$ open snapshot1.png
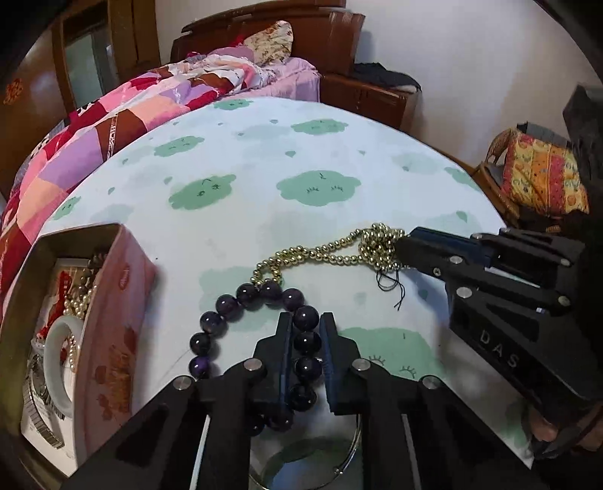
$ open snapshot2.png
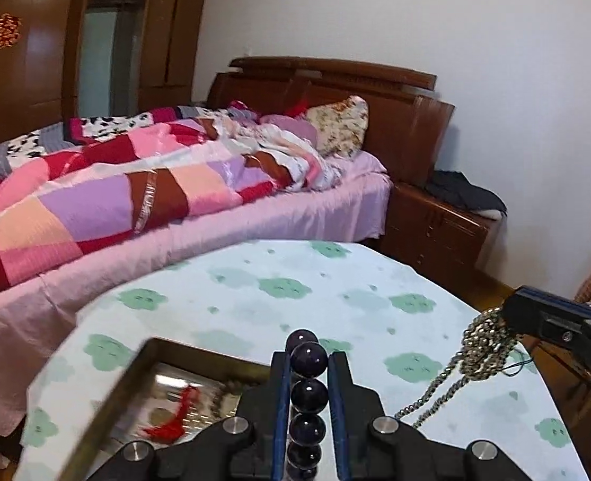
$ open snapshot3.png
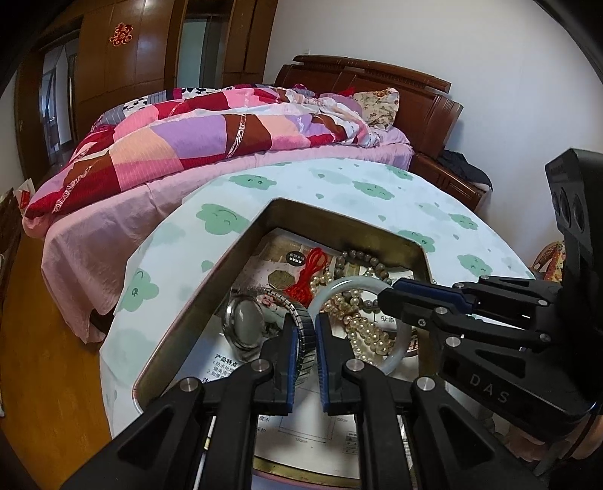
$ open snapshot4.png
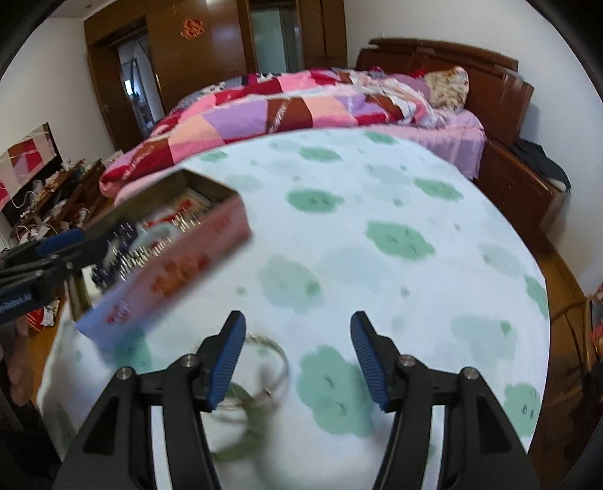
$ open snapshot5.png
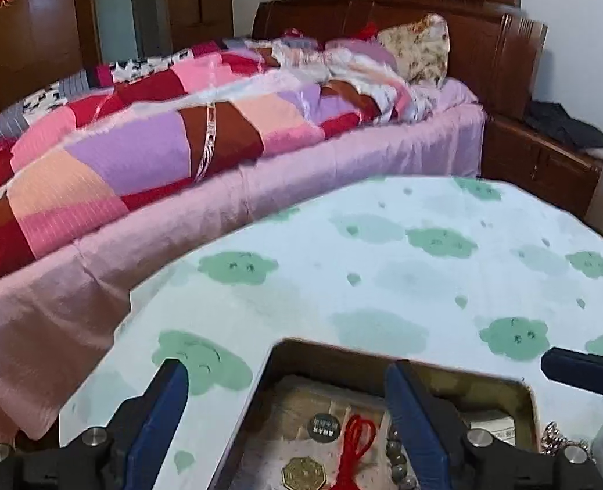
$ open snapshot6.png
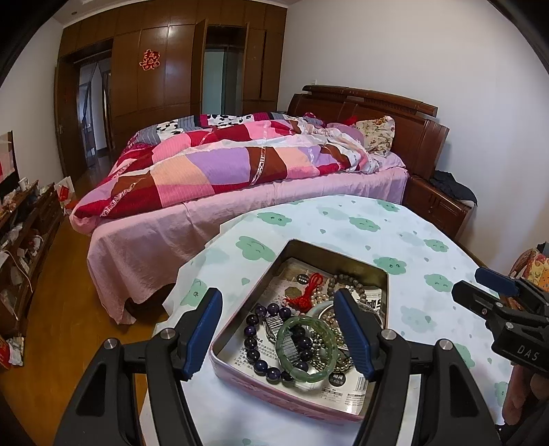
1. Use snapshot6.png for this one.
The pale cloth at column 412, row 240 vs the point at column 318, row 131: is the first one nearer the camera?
Yes.
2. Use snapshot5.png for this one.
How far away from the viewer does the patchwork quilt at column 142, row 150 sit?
66.0 centimeters.
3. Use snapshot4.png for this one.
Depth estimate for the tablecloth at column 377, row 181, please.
27.3 centimeters.
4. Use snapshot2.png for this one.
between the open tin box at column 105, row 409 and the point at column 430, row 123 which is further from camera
The point at column 430, row 123.
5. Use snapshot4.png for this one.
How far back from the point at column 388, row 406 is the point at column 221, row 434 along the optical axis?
5.0 centimeters.
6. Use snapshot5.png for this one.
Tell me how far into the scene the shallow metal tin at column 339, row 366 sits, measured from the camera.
18.9 centimeters.
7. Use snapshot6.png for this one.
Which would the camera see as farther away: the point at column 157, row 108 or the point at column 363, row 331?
The point at column 157, row 108.
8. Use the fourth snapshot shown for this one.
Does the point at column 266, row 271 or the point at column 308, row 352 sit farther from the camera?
The point at column 266, row 271.
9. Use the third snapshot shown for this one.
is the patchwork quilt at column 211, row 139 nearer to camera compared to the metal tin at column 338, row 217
No.
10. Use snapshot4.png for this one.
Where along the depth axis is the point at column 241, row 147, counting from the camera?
38.5 centimeters.
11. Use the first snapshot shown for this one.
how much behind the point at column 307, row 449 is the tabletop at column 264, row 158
13.1 centimeters.
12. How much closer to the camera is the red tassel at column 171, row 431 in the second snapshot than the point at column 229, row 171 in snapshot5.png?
55.2 centimeters.
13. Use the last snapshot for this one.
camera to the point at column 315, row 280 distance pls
26.9 centimeters.
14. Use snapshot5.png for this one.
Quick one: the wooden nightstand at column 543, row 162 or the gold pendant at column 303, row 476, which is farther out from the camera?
The wooden nightstand.
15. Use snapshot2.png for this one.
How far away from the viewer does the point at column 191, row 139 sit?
127.0 centimeters.
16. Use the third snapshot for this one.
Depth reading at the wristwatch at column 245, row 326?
12.4 centimeters.
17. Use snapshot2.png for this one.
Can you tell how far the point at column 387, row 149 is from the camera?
164.2 centimeters.
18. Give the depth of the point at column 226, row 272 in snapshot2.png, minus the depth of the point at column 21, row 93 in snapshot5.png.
-153.2 centimeters.
